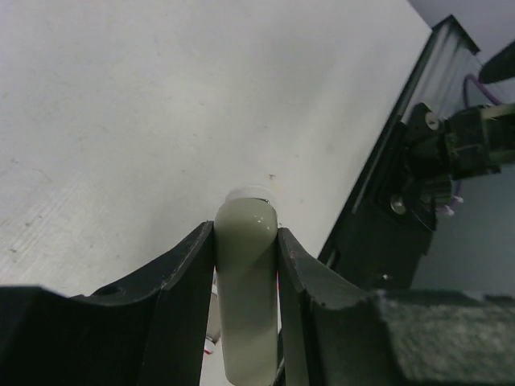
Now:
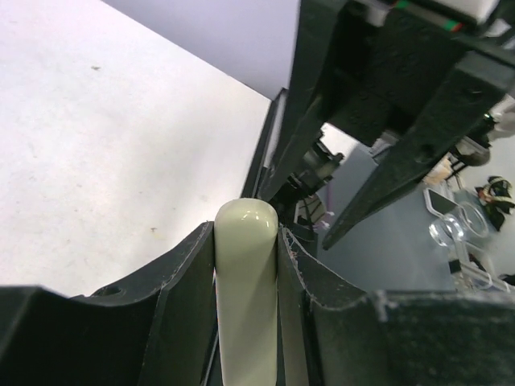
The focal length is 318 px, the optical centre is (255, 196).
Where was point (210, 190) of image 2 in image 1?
[340, 141]
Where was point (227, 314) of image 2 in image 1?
moved
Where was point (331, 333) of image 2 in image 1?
on the gripper
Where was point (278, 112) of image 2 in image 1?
[434, 51]
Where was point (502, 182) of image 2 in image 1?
out of view
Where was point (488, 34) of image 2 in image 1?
out of view
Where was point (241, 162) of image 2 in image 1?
[381, 110]
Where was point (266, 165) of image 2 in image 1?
[405, 121]
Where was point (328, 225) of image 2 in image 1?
[453, 212]
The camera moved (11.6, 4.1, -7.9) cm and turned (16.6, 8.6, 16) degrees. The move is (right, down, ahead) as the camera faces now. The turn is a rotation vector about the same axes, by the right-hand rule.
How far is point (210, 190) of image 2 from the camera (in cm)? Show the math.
In image 1: (340, 141)
Lens distortion: small
With the camera's turn undone = (340, 141) rotated by (-16.6, -8.6, -16) degrees = (285, 219)
Parallax in x = 285 − 210 = 75 px
Pixels from centre = 285 − 255 = 30 px
Depth = (focal length × move right − pixels from centre × move ahead) / parallax = (318 × 11.6 − 30 × (-7.9)) / 75 = (3688.8 − (-237)) / 75 = 3925.8 / 75 = 52.3 cm
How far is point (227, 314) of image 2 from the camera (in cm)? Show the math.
In image 1: it moved, so can't triangulate
Depth by eye ≈ 14.7 cm
